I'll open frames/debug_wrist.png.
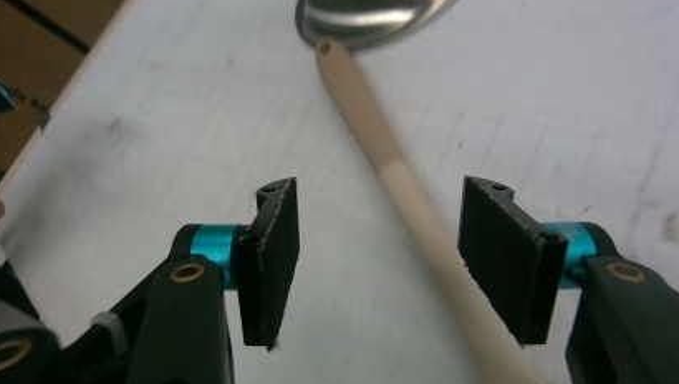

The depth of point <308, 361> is 167 mm.
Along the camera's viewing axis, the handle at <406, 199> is 175 mm out.
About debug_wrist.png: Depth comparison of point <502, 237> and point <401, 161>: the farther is point <401, 161>.
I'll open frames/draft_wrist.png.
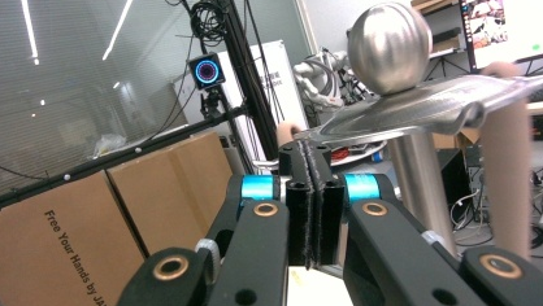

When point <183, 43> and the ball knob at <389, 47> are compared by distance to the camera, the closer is the ball knob at <389, 47>.
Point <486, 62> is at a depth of 1356 mm.
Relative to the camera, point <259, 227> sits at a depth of 64 mm.
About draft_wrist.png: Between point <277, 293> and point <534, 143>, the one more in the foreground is point <277, 293>.
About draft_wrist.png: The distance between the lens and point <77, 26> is 2311 mm.
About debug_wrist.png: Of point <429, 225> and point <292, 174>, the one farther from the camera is point <292, 174>.
